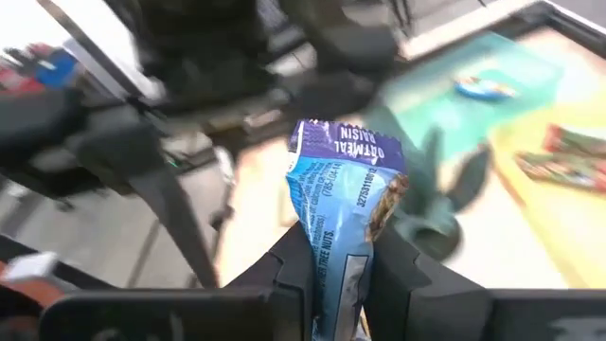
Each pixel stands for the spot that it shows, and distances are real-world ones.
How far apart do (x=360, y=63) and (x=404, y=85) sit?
1.754ft

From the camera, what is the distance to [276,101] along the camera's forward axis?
169 millimetres

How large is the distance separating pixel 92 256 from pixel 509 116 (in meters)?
2.973

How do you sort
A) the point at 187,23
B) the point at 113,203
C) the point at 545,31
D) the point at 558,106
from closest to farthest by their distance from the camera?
the point at 187,23, the point at 558,106, the point at 545,31, the point at 113,203

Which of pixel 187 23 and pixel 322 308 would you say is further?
pixel 187 23

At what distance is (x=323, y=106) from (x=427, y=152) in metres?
0.150

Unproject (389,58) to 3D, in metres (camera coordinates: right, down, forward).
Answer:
(0.043, -0.058, 0.154)

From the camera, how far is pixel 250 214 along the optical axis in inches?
25.01

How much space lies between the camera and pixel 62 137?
14.2cm

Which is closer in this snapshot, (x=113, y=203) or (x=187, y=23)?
(x=187, y=23)

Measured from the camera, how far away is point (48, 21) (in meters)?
3.632

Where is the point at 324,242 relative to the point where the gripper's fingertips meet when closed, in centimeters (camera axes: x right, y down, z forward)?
(-0.5, -0.1, -3.3)

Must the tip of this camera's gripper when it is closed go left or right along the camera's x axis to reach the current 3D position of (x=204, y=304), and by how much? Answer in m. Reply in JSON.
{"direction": "left", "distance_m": 0.022}

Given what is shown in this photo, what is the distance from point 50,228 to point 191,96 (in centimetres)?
392.7

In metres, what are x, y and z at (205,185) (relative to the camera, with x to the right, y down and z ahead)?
(-0.253, 0.031, 0.798)

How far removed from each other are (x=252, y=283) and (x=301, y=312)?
1.2 centimetres

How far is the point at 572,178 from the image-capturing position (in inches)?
14.98

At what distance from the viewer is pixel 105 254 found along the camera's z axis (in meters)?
2.430

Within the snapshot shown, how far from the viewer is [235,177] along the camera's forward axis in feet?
2.485

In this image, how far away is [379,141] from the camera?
0.083m

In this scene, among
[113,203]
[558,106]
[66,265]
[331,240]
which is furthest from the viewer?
[113,203]

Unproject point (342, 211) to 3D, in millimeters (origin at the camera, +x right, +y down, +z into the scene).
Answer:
(9, 9, 75)

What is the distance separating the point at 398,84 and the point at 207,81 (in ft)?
1.829

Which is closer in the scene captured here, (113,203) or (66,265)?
(66,265)

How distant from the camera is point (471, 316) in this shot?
0.041 meters

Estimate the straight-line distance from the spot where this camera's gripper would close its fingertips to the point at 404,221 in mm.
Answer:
180

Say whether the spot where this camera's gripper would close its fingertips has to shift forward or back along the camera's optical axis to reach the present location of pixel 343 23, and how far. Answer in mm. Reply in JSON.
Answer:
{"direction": "forward", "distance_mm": 39}
